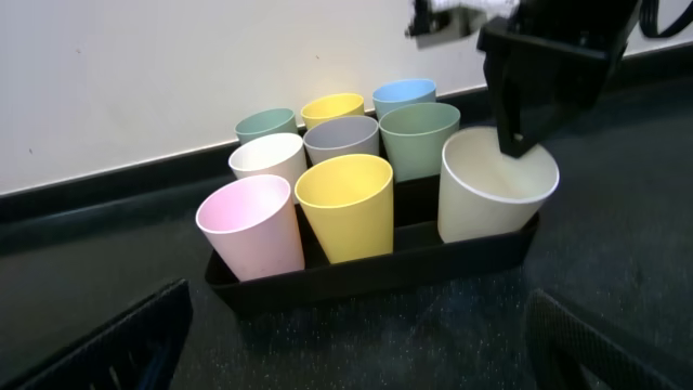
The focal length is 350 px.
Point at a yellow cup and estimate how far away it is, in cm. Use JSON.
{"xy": [344, 185], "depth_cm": 30.5}
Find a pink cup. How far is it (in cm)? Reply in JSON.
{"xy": [246, 212], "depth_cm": 30.3}
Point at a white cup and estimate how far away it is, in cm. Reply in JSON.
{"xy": [496, 185], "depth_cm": 27.1}
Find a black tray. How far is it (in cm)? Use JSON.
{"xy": [427, 260], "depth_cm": 26.5}
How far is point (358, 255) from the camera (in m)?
0.275
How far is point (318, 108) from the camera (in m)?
0.467
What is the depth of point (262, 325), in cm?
28.3
